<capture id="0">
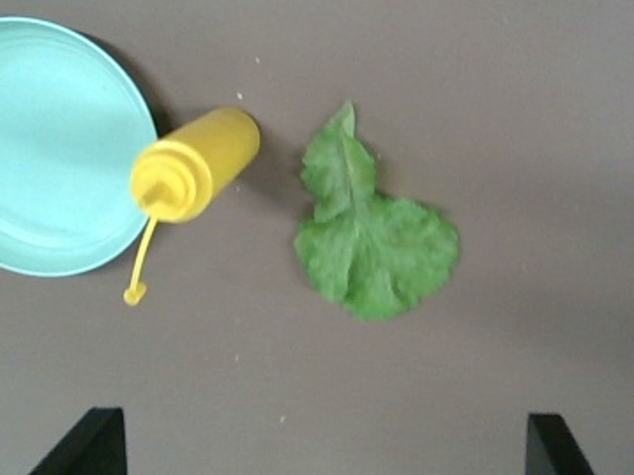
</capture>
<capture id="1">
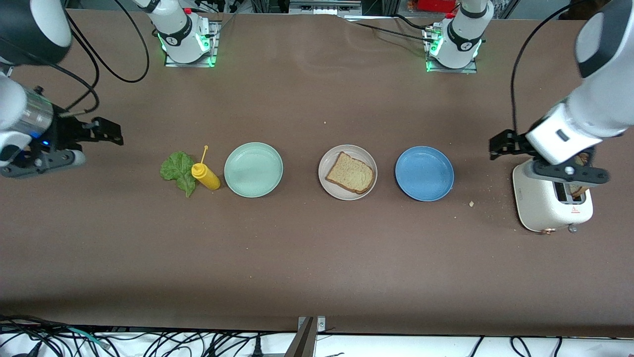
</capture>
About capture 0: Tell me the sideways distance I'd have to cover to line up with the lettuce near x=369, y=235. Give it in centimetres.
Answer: right: 0.9 cm
